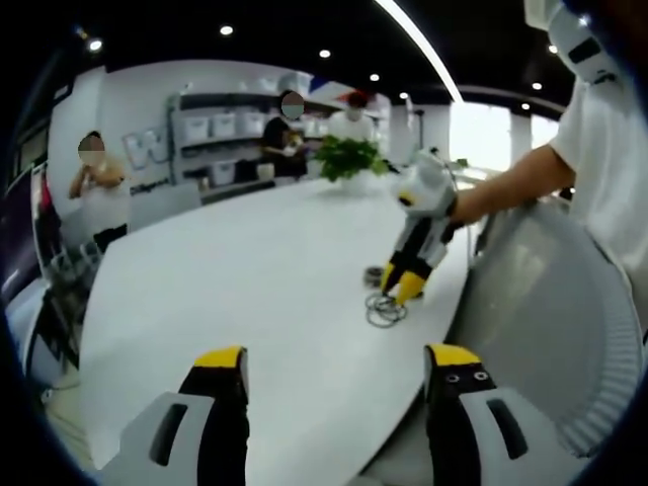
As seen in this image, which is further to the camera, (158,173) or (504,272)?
(158,173)

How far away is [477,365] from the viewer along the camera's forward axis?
72 mm

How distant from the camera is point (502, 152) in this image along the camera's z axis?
337.5 cm

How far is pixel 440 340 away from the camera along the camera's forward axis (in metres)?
0.236

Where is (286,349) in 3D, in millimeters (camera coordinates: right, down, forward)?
(-55, 124, 240)

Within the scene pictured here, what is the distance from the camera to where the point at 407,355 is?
0.222m

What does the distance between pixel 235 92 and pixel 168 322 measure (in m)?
2.396

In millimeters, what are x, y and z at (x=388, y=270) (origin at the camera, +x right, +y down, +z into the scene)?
(85, 33, 308)

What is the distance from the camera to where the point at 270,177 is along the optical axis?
2.480 metres

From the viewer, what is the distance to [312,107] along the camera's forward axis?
2671mm

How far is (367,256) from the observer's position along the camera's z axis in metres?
0.452

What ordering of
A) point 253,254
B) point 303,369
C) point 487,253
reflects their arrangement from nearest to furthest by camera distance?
1. point 303,369
2. point 487,253
3. point 253,254

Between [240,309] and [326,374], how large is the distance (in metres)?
0.173

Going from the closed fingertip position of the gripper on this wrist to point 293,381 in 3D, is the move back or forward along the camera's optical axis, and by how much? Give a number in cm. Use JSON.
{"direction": "forward", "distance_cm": 8.4}

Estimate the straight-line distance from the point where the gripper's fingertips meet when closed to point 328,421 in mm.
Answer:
113

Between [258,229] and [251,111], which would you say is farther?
[251,111]

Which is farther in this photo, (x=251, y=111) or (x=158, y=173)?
(x=251, y=111)

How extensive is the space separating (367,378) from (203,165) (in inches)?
110.26

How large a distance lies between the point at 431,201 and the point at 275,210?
0.683 meters

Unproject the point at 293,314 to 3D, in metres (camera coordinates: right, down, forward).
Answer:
(-0.054, 0.095, 0.298)

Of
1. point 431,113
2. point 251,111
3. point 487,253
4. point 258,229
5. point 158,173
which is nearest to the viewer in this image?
point 487,253

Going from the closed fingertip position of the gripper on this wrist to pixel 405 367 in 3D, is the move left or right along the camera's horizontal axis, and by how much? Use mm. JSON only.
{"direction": "right", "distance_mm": 82}

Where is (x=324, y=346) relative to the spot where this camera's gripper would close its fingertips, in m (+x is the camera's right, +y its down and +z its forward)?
(-0.011, 0.062, 0.129)

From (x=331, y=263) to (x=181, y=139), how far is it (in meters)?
2.126

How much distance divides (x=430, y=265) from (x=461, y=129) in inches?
216.85

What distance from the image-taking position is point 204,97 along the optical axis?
5.114 ft

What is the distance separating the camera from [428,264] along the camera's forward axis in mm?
257
